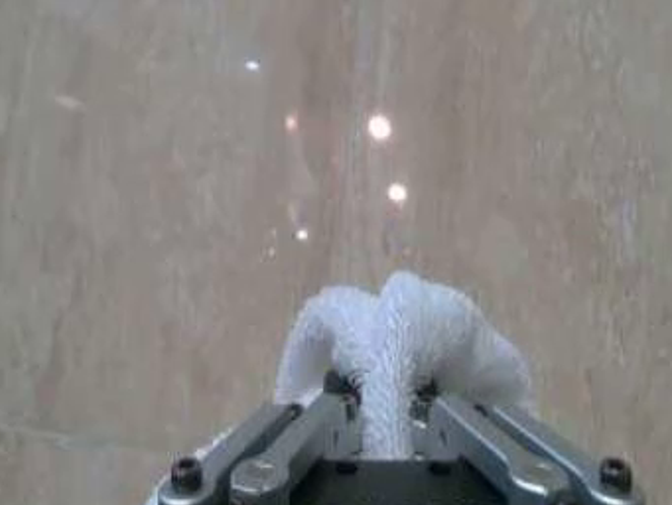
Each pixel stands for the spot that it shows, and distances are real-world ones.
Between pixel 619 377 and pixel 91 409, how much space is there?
0.889ft

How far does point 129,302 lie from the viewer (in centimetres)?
35.3

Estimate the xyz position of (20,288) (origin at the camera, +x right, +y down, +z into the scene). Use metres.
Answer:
(-0.180, 0.015, 0.367)

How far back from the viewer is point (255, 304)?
0.339 meters

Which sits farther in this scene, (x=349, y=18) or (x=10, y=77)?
(x=10, y=77)

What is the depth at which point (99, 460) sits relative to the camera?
345 mm

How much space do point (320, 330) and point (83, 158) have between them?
22.8 centimetres

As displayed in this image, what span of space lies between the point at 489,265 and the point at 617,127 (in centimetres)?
8.4

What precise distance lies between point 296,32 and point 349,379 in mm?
209

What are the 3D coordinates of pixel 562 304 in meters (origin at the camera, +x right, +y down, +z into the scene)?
(0.111, 0.019, 0.311)

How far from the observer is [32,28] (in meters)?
0.388

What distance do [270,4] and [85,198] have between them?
0.445ft

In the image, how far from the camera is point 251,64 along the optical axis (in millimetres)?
357

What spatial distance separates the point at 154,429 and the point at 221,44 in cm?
16.3

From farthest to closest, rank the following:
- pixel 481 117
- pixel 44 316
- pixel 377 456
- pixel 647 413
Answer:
pixel 44 316 > pixel 481 117 > pixel 647 413 > pixel 377 456

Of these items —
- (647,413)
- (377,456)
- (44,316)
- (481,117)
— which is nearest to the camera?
(377,456)

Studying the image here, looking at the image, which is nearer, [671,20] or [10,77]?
[671,20]

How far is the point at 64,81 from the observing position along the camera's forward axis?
0.379m

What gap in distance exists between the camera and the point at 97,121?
0.371 m

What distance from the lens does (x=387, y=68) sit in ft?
1.121

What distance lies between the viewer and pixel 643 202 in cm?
31.0

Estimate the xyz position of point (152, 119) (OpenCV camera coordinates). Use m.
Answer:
(-0.106, -0.058, 0.364)

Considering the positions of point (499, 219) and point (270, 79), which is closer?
point (499, 219)
